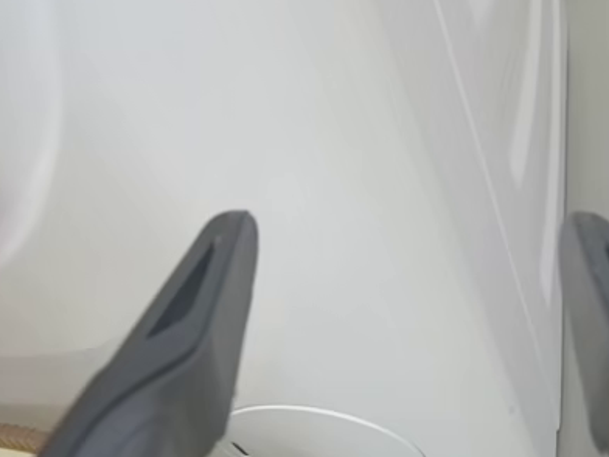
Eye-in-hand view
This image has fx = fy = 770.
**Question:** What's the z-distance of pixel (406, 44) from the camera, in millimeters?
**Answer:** About 184 mm.

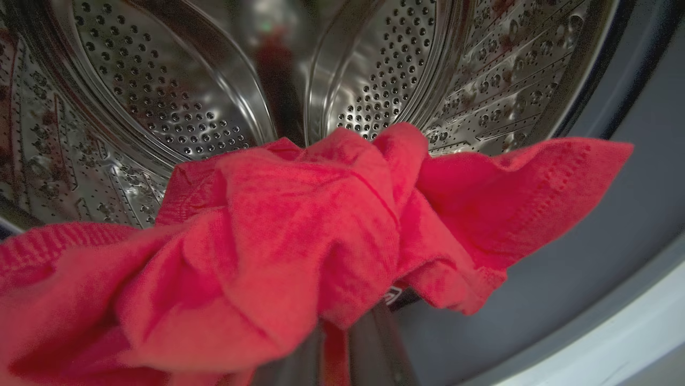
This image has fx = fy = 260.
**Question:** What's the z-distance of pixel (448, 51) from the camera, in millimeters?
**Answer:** About 375 mm.

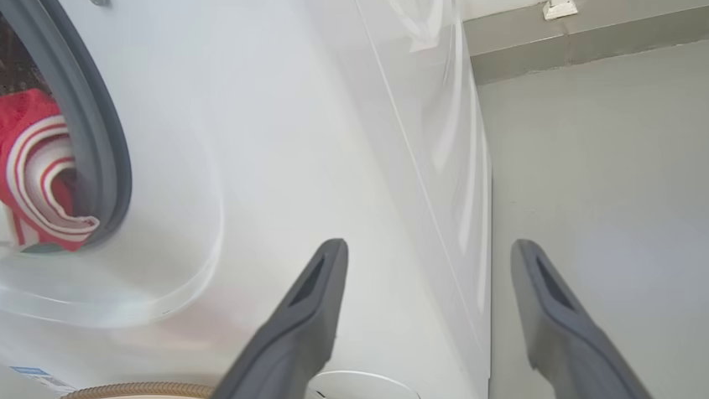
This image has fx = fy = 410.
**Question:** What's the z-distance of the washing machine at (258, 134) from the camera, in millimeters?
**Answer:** About 186 mm.

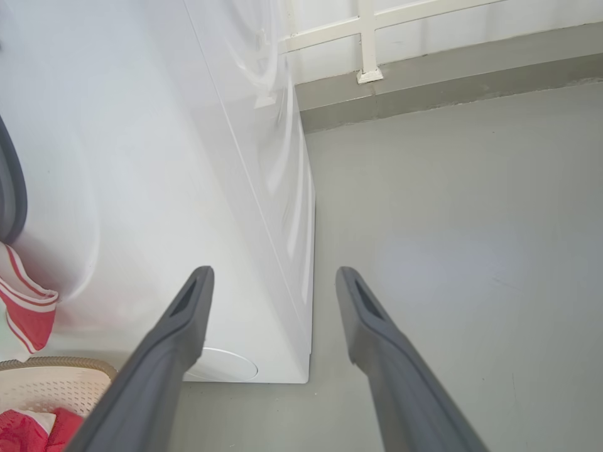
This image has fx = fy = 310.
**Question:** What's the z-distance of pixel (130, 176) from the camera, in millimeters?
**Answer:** About 164 mm.

